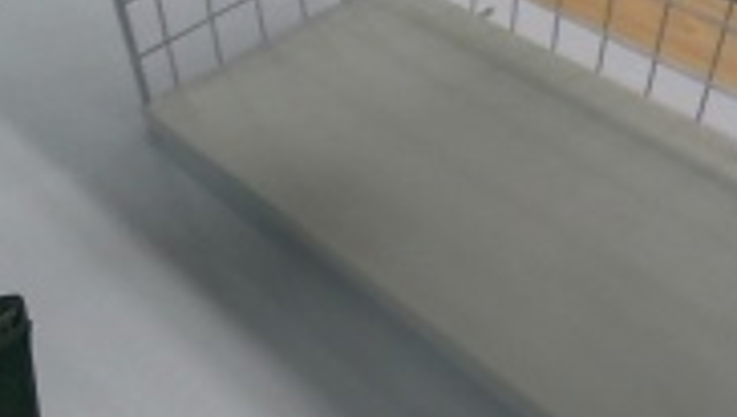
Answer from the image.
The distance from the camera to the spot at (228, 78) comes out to 40.2 centimetres.
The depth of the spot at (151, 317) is 32.0 centimetres.
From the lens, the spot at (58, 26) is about 46.2 centimetres away.
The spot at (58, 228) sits 35.6 centimetres from the camera.
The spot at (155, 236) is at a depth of 35.1 centimetres.
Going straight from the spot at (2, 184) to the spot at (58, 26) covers 11.9 centimetres.
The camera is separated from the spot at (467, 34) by 41.9 centimetres.
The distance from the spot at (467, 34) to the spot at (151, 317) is 20.1 centimetres.
